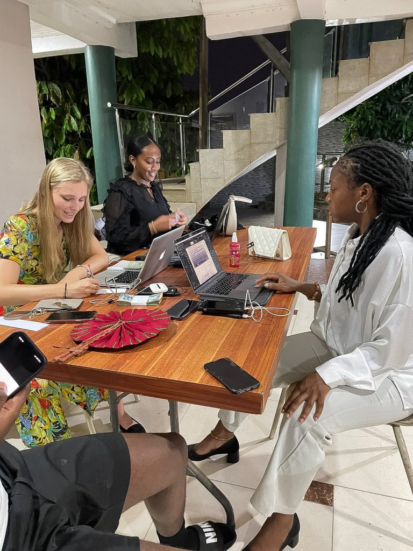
Q1. What size is the black smartphone on table at (231, 375) along its longest edge? Use meters. Tell me briefly.
A1. close to 0.14 metres

Q2. Could you work out the distance between the black smartphone on table at (231, 375) and the silver laptop at (211, 270)? Use meters. Tell me briefly.
A2. About 0.67 metres.

Q3. Need to know how long the silver laptop at (211, 270) is before moving on. Use meters. Tell me briefly.
A3. Around 0.35 metres long.

Q4. How about the black smartphone on table at (231, 375), does it exceed 0.09 metres across?
A4. no

Q5. How far into the scene is the black heeled shoe at (222, 449), counting from the camera? Use meters. Tell me briefly.
A5. 2.04 metres from the camera.

Q6. Distance of the black laptop lid at (198, 257) from the lens? Use meters. Tell me briefly.
A6. It's about 1.93 metres away.

Q7. Quick one: depth of the black smartphone on table at (231, 375)? Use meters. Tell me briefly.
A7. Maybe 1.39 metres.

Q8. What's the depth to the silver laptop at (211, 270)? Use meters. Tell me briefly.
A8. It's 2.00 metres away.

